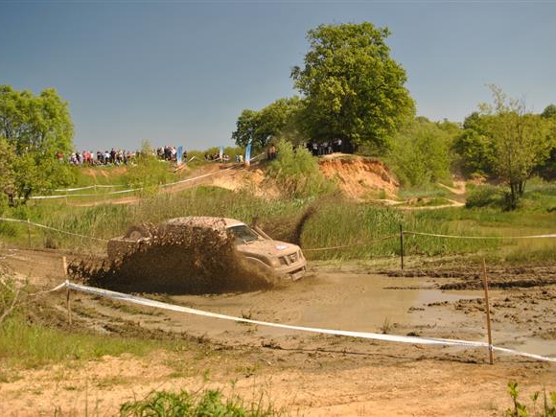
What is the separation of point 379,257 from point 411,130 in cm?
5835

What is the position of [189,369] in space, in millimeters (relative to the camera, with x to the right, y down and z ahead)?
(-1322, 2401, 9328)

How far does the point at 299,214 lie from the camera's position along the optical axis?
23512 millimetres

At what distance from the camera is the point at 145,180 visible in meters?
38.4

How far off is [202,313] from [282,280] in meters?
5.07

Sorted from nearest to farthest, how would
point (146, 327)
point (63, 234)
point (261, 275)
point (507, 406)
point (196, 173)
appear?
point (507, 406) < point (146, 327) < point (261, 275) < point (63, 234) < point (196, 173)

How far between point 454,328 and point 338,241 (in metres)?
10.9

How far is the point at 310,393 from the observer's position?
815 cm

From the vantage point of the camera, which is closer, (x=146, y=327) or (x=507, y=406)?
(x=507, y=406)

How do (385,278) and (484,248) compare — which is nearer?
(385,278)

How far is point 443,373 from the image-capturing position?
29.5ft

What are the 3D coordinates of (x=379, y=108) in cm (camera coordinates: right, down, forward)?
(930, -917, 5777)

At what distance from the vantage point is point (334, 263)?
2138 centimetres

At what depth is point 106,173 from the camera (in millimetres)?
55038

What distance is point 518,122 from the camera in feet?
133

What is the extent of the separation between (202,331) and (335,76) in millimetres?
48323

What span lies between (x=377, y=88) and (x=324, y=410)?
5339cm

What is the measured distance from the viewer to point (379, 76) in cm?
5768

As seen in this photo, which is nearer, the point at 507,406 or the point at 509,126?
the point at 507,406

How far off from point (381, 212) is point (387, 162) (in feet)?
131

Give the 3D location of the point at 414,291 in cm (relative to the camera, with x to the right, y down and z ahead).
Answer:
(352, 215, 1618)

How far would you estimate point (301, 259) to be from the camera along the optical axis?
1684 centimetres

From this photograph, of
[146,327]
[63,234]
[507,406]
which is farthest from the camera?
[63,234]
